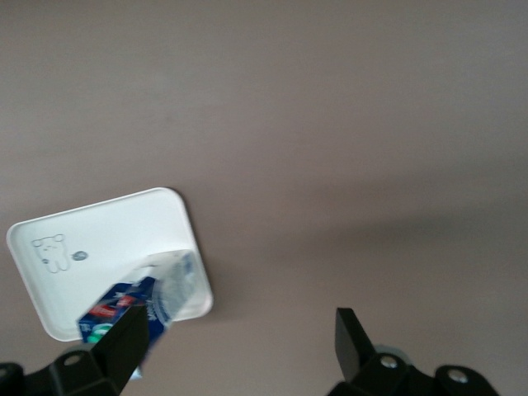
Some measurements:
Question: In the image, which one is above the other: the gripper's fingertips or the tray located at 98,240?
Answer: the tray located at 98,240

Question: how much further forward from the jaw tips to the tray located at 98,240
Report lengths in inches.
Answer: 14.0 inches

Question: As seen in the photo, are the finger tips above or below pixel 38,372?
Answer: above

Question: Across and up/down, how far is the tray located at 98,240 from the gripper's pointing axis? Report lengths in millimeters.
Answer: 260 millimeters left and 49 millimeters down

